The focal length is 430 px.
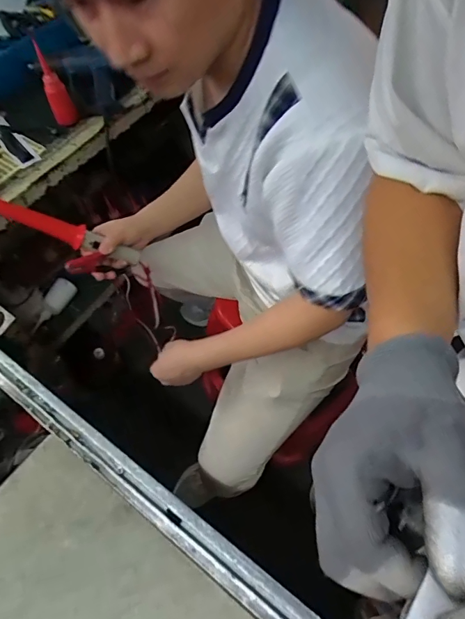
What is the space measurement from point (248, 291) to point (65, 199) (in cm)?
59.3

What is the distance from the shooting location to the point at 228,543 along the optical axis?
0.518 metres

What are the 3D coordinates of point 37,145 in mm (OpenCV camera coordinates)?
(-428, -362, 945)

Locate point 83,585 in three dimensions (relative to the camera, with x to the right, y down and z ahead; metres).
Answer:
(-0.175, 0.323, 0.503)

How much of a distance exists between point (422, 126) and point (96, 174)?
90.9cm

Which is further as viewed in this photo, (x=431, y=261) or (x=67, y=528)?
(x=67, y=528)

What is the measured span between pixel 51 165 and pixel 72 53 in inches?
12.01

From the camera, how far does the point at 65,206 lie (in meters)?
1.096

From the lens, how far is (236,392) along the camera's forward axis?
720mm

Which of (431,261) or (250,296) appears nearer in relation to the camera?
(431,261)

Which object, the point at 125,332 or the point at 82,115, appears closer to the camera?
the point at 82,115

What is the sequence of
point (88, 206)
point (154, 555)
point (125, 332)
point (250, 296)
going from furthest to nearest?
point (125, 332) → point (88, 206) → point (250, 296) → point (154, 555)

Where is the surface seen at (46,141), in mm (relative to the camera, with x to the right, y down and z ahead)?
(-408, -370, 945)

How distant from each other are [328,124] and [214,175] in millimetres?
233

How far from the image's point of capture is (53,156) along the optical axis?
2.965 feet

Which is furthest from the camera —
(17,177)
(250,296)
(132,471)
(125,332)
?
(125,332)

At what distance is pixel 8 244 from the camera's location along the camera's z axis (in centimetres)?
100.5

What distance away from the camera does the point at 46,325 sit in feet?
3.844

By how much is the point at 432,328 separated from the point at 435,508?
14.3 centimetres

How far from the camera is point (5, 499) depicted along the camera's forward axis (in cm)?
55.5

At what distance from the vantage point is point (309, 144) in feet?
1.338

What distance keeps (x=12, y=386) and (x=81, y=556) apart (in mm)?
269

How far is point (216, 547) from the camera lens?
51.6 cm
